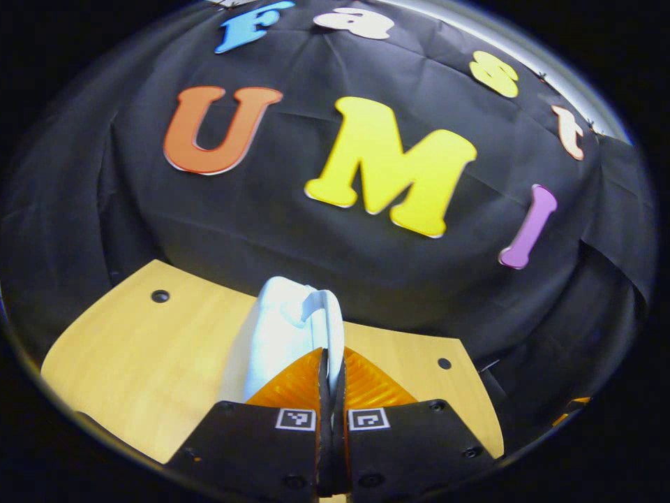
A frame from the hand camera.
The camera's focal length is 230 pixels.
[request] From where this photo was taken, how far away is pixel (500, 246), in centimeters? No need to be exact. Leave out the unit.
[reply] 53
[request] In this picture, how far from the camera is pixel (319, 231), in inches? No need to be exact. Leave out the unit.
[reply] 20
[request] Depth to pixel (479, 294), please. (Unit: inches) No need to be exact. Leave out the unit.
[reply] 24
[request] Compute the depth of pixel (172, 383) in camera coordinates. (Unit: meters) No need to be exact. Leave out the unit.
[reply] 0.25
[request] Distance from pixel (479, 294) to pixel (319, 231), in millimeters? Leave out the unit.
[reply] 563
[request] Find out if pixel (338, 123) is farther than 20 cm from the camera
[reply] yes
